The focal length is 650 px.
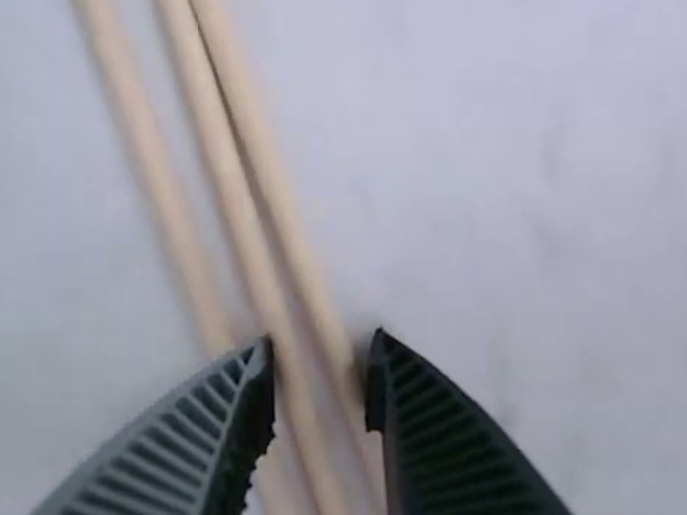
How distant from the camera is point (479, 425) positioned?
0.350 ft

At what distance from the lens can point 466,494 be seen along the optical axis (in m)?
0.094

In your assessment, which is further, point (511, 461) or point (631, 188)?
point (631, 188)

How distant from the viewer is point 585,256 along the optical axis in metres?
0.141

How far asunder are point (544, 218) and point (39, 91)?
0.107m

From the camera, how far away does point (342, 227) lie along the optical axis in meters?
0.139

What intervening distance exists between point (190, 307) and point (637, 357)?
0.099 metres

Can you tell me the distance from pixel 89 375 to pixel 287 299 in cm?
5.0

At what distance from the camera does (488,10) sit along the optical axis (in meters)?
0.128

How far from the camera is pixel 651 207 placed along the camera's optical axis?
0.138 m

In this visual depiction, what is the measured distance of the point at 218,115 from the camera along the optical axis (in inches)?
5.19

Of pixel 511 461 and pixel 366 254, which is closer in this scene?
pixel 511 461

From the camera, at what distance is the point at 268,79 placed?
5.15 inches

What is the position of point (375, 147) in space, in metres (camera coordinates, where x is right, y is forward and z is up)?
(0.007, 0.135, 0.023)

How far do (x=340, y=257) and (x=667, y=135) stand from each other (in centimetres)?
7.0

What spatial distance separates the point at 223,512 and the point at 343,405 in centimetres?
5.7

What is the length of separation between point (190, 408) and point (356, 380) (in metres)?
0.049

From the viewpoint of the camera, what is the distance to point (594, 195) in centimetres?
13.8

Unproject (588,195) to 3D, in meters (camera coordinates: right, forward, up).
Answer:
(0.050, 0.138, 0.013)

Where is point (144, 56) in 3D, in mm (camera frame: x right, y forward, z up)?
(-40, 129, 41)

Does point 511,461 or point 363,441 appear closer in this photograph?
point 511,461
